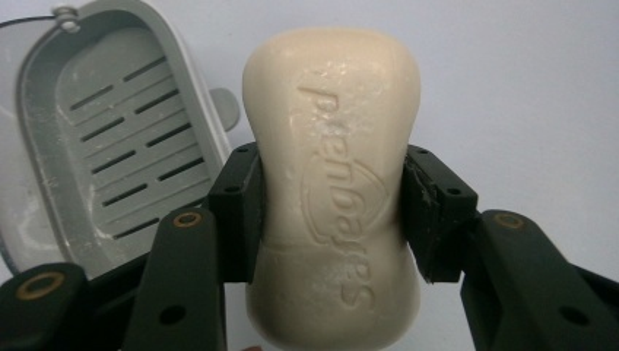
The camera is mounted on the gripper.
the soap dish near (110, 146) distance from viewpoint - 0.15 m
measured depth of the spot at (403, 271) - 0.09 m
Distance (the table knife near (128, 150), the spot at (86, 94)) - not found
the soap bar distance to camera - 0.08 m
